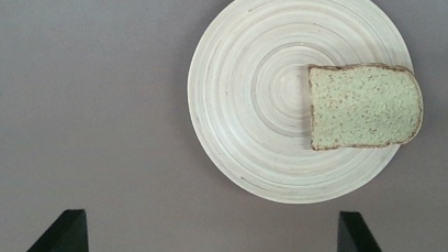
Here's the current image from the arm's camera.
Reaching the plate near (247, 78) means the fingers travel 21 millimetres right, 20 millimetres up and 431 millimetres forward.
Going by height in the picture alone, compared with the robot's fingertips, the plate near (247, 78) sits higher.
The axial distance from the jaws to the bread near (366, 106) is 394 millimetres.
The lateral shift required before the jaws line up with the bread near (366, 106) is 176 millimetres right.
